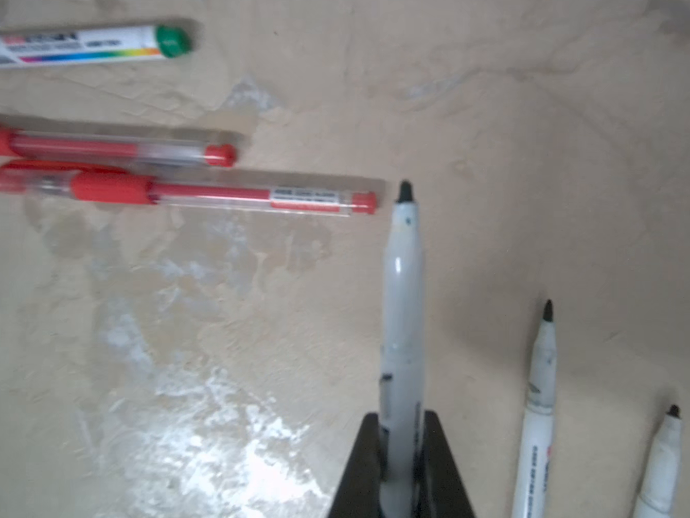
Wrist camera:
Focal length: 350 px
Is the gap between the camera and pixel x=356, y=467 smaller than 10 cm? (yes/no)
yes
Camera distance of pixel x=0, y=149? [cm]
Maybe 15 cm.
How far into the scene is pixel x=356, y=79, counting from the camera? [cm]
That's 13 cm.
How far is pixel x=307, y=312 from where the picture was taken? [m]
About 0.14 m from the camera.
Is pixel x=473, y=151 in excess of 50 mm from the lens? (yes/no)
yes
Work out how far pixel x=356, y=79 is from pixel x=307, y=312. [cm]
Roughly 9 cm.
